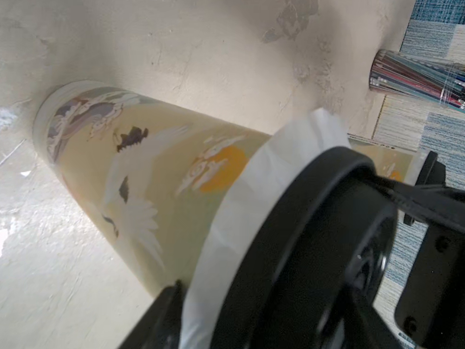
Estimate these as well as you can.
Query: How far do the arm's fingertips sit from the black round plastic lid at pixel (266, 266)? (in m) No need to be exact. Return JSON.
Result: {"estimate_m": 0.03}
